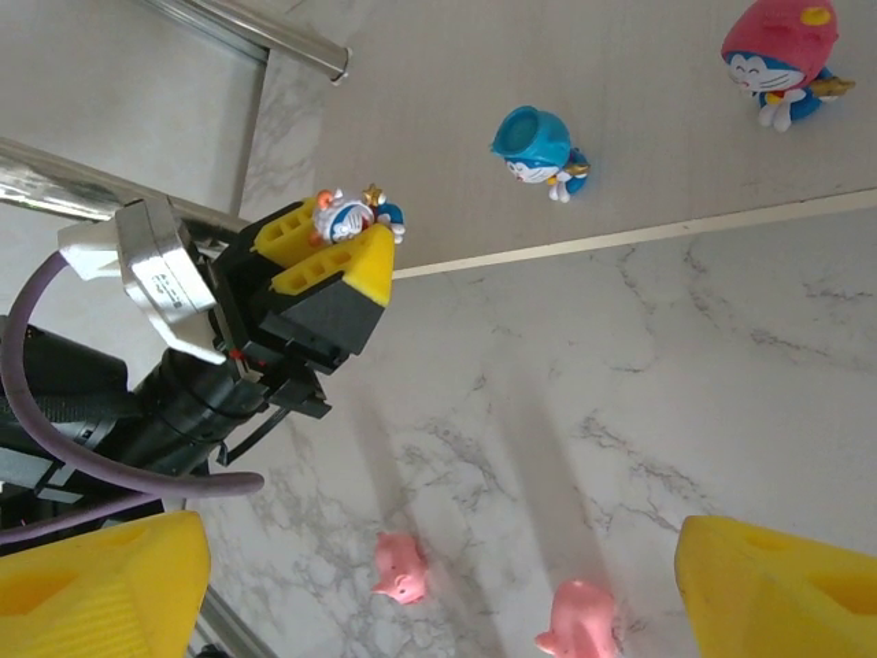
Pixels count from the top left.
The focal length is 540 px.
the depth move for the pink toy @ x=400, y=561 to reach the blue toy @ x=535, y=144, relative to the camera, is closer
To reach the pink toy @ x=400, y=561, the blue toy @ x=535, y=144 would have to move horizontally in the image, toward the left.
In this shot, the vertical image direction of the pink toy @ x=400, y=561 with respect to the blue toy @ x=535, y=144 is down.
